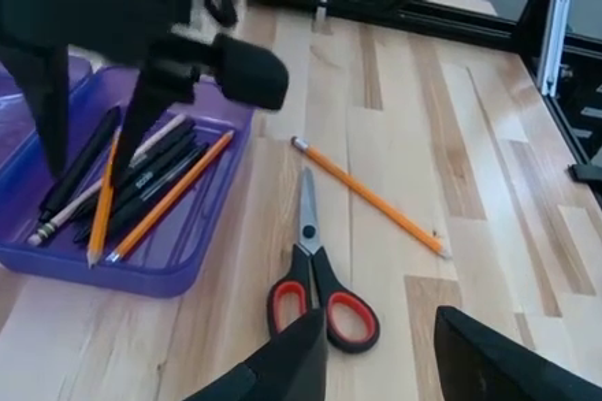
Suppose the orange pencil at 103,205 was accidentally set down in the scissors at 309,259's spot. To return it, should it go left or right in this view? Left
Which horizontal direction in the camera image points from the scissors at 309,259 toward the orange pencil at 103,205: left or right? Left
